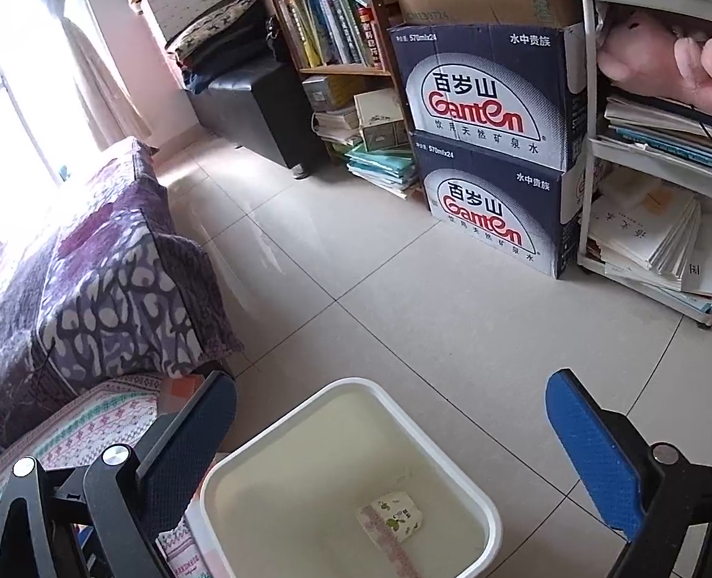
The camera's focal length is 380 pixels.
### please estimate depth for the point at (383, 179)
It's roughly 90.7 centimeters from the lens.

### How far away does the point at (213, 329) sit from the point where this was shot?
Maybe 59.9 centimeters.

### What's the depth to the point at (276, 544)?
Looks like 36.9 centimeters.

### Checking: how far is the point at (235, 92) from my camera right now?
The depth is 113.5 centimeters.

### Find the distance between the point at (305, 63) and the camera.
The camera is 97.8 centimeters from the point at (305, 63).

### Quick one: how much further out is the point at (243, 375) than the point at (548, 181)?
My estimate is 22.5 centimeters.

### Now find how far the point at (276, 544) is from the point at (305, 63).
Estimated: 113.5 centimeters.

